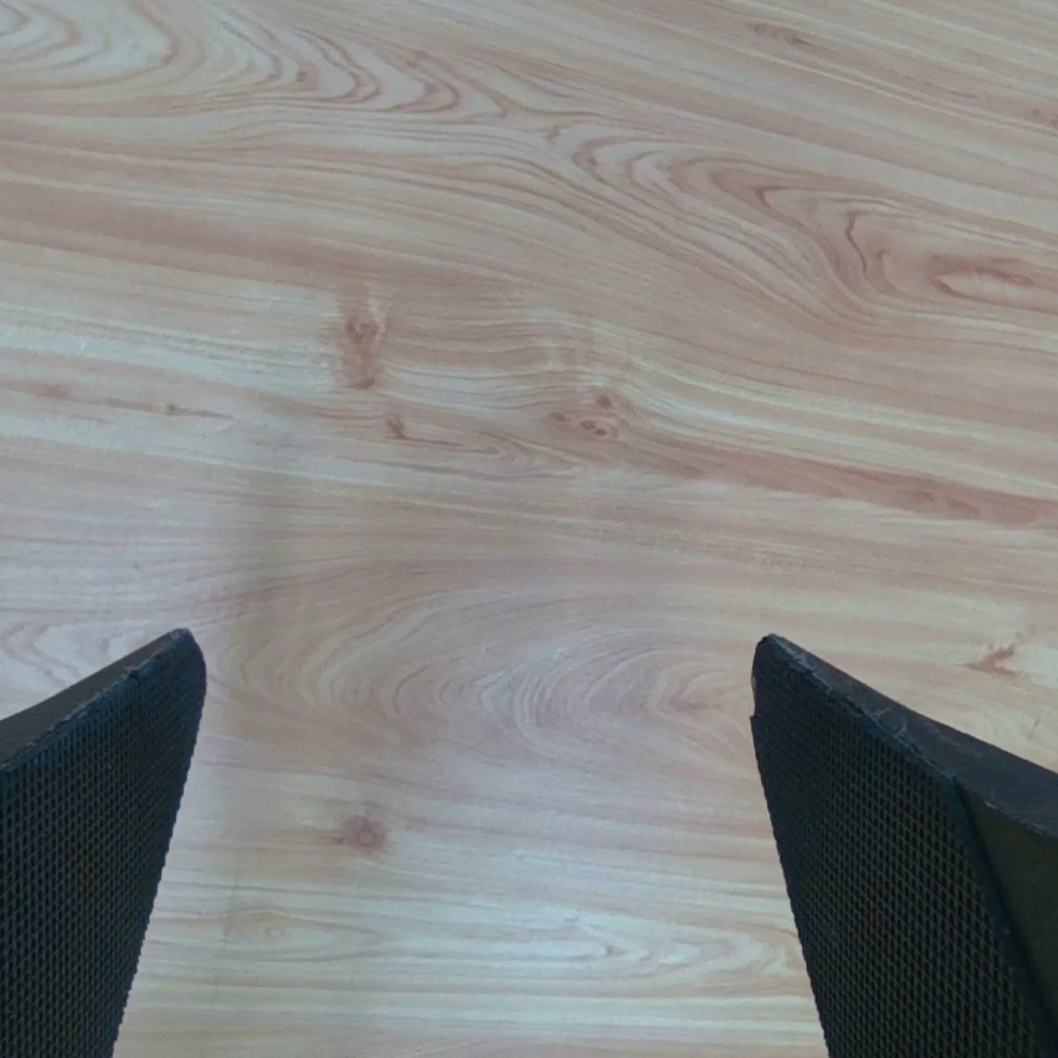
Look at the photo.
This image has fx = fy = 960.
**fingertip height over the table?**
About 187 millimetres.

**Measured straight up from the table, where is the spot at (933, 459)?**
About 0 millimetres.

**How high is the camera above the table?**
About 334 millimetres.

